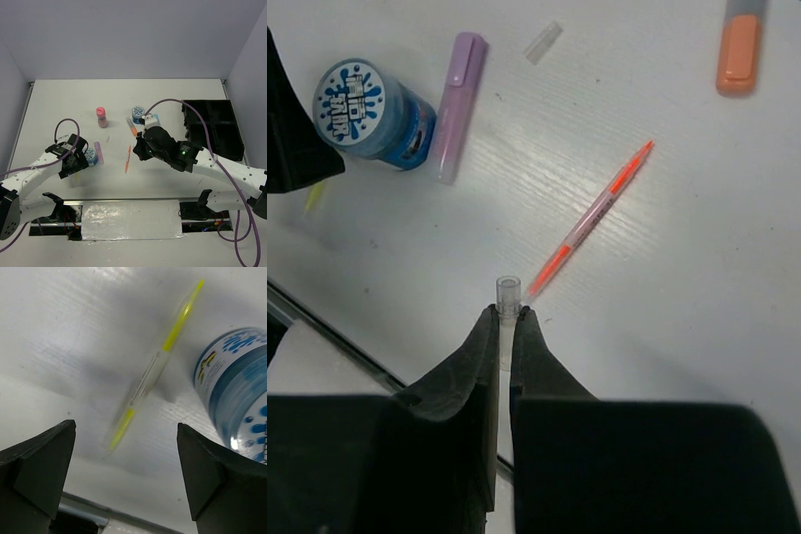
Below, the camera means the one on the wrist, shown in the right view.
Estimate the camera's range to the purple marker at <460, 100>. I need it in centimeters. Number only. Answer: 33
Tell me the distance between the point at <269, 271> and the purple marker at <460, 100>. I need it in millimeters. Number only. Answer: 238
